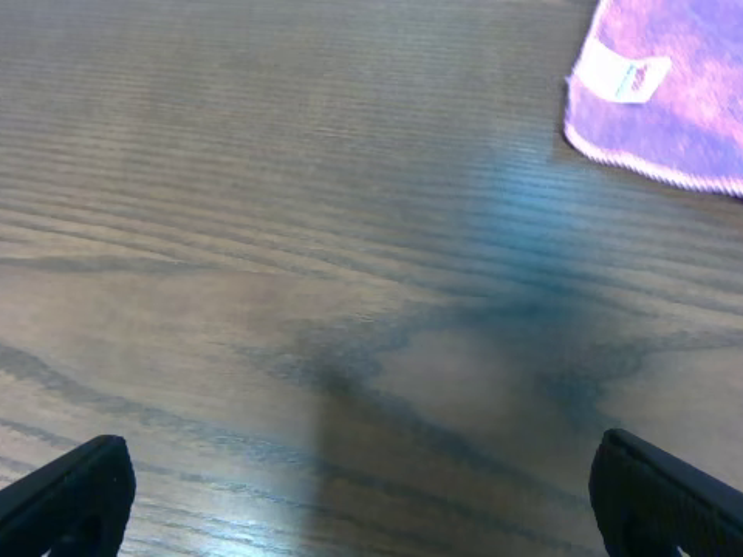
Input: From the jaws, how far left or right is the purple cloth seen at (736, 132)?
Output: Maybe 6.9in right.
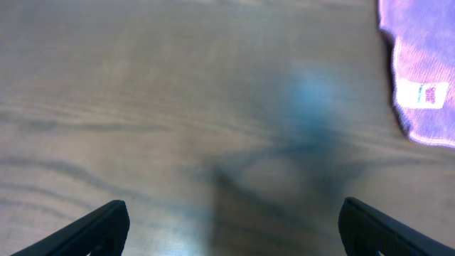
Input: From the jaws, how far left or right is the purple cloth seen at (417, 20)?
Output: Maybe 8.2in right.
